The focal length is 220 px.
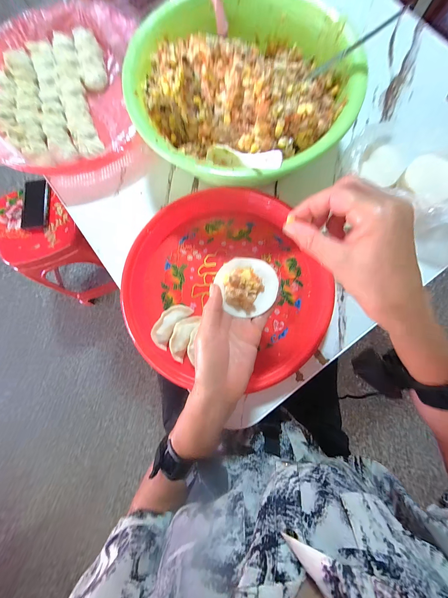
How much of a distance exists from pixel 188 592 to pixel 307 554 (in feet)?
0.292

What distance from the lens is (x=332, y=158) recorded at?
407 mm

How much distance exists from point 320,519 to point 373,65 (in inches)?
27.95

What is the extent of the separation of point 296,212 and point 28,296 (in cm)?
132.9

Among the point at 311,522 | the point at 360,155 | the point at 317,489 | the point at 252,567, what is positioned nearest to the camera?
the point at 252,567

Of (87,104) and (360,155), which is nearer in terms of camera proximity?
(360,155)

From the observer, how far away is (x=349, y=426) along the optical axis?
2.950ft

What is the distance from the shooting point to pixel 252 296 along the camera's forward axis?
0.834 feet

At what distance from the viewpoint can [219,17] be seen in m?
0.359

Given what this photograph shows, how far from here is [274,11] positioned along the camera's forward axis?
0.359 metres

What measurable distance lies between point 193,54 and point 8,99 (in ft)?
1.243

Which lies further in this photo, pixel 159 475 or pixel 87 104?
pixel 87 104

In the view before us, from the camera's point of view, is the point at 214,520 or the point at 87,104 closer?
the point at 214,520

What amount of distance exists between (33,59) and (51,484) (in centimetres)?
133.5

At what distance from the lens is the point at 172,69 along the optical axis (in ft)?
1.029

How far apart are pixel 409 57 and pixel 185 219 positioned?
535mm

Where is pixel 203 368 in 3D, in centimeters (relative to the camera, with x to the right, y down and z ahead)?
(-2.1, 7.1, 22.9)

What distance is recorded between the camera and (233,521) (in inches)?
7.78

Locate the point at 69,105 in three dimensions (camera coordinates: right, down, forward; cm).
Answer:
(-28.0, -35.1, 40.7)

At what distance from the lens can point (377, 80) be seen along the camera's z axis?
422 mm

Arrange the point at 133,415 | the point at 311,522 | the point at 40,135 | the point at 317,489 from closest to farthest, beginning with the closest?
1. the point at 311,522
2. the point at 317,489
3. the point at 40,135
4. the point at 133,415

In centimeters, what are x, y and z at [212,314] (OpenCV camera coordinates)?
(-1.2, 1.7, 24.2)

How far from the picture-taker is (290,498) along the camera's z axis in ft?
0.691
